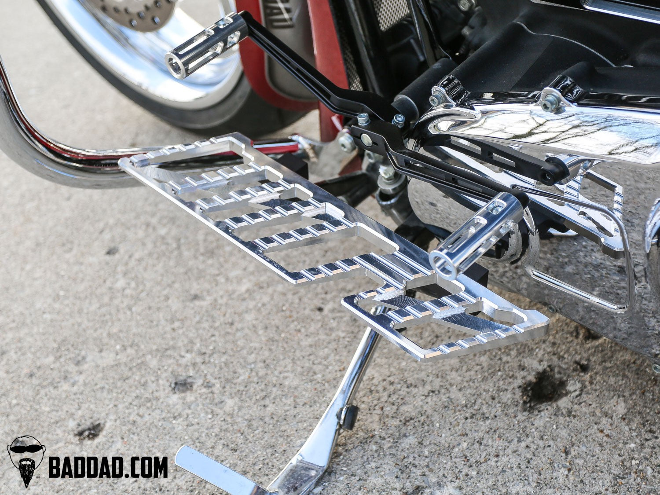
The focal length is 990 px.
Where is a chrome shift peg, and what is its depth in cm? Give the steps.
Pixel: (476, 236)
Edges: (435, 272), (517, 200)
Span in pixels = √((517 - 435)² + (272 - 200)²) = 109 px
Physical span ≈ 8.5 cm
Distance from the camera = focal length × physical span / span in pixels = 990 × 8.5 / 109 = 77.2 cm
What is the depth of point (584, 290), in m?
0.871
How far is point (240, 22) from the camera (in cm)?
92.2
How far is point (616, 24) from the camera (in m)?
0.818
